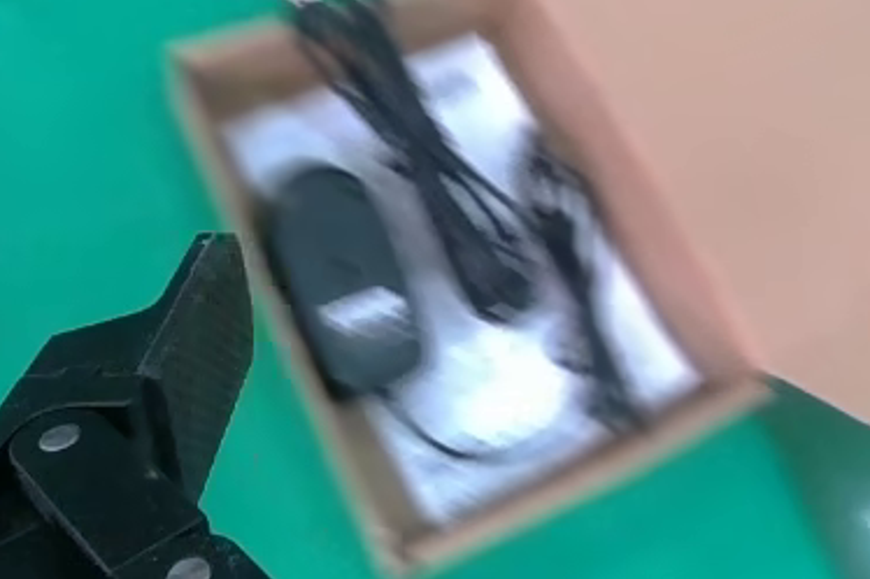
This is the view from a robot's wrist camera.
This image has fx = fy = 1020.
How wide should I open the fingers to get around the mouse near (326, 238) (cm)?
Just about 5.2 centimetres.
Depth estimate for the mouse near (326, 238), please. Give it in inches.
About 18.0 inches from the camera.
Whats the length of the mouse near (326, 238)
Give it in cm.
Best guess, 10.8 centimetres.
